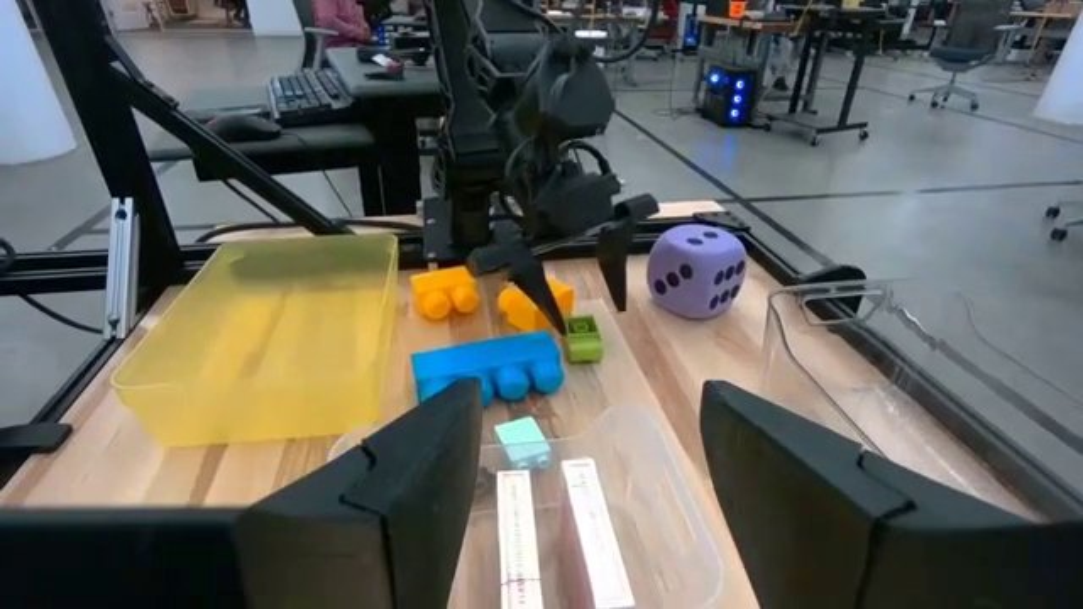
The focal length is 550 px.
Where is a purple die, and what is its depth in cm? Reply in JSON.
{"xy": [698, 263], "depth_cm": 56.8}
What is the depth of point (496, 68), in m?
0.476
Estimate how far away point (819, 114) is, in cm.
487.8
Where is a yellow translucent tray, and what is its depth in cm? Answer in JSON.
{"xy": [258, 364], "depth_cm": 51.2}
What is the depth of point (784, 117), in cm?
470.3
